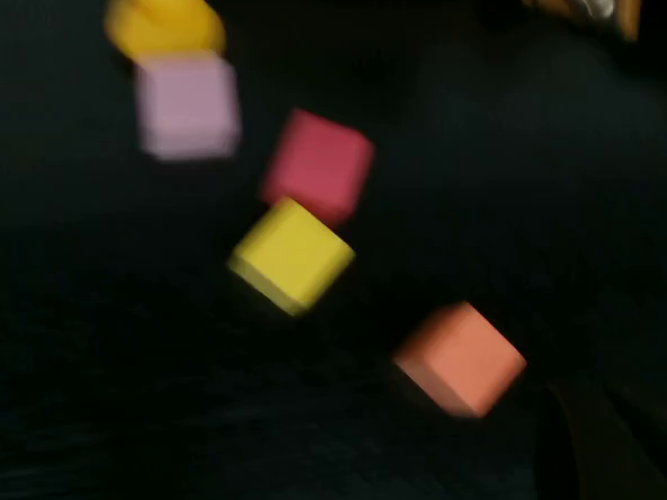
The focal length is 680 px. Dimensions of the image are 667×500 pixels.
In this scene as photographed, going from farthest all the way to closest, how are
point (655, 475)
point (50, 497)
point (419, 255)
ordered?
point (419, 255) → point (50, 497) → point (655, 475)

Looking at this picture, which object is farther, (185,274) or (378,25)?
(378,25)

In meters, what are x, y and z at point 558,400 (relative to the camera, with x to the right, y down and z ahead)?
(0.034, 0.023, 0.104)

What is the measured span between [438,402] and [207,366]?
11.6 centimetres

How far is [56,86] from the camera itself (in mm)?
329

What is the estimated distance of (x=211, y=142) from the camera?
1.064 feet

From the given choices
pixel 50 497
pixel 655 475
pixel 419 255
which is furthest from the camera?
pixel 419 255

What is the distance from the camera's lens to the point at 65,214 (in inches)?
12.49

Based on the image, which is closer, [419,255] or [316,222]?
[316,222]

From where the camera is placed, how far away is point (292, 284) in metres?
0.30

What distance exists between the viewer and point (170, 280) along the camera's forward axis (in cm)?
32.4

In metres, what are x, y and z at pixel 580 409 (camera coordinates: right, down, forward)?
(0.035, 0.023, 0.097)

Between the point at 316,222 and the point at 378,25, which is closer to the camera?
the point at 316,222

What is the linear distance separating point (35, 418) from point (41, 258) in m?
0.07

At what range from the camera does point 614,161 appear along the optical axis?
0.41 metres

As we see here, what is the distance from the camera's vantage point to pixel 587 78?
0.42 metres

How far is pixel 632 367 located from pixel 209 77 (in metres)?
0.27

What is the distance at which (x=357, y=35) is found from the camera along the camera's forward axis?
38.1cm

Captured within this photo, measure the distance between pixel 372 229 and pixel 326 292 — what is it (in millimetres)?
43

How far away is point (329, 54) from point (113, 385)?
8.08 inches

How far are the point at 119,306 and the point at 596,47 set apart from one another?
32.0 centimetres

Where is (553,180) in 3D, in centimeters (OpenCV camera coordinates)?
(12.6, -4.0, 39.2)

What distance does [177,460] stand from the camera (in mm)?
308
